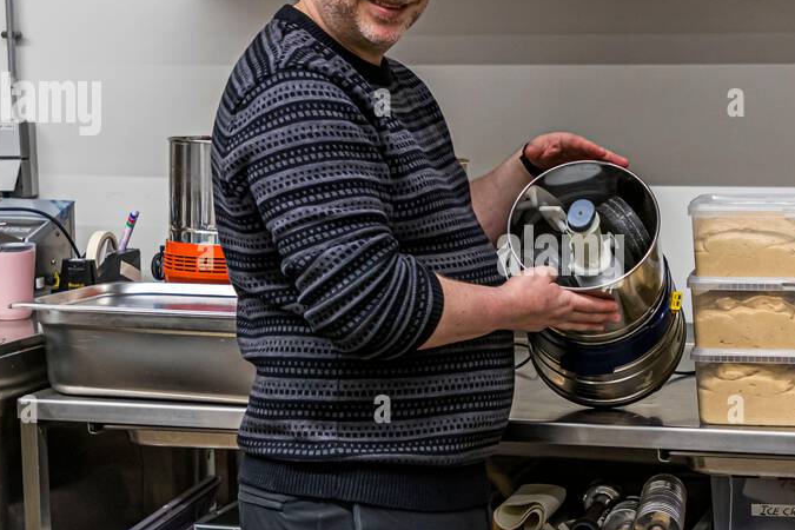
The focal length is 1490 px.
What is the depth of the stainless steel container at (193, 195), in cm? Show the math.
Endpoints: (193, 135), (192, 242)
Real size ≈ 21.8 cm
Size in the image = √((193 − 192)² + (242 − 135)²) = 107 px
Distance = focal length × real size ÷ size in the image = 1490 × 21.8 ÷ 107 = 303.6 cm
